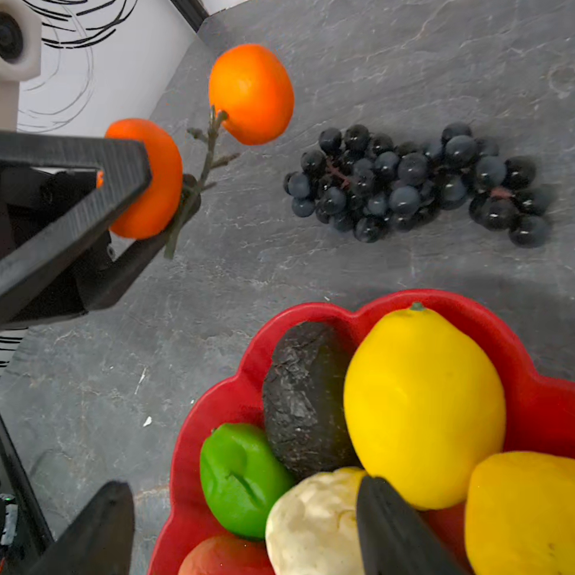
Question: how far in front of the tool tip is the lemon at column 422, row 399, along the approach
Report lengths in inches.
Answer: approximately 2.4 in

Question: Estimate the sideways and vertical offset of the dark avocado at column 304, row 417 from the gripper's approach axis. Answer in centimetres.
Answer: 3.0 cm right; 6.7 cm down

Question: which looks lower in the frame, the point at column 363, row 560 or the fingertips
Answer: the point at column 363, row 560

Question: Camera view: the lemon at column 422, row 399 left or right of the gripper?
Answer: right

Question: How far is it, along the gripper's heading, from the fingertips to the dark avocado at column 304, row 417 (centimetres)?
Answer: approximately 9.0 cm

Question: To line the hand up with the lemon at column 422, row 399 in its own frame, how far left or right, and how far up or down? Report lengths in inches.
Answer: 2.9 in right; 1.1 in down

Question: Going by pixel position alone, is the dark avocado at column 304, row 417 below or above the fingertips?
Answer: above

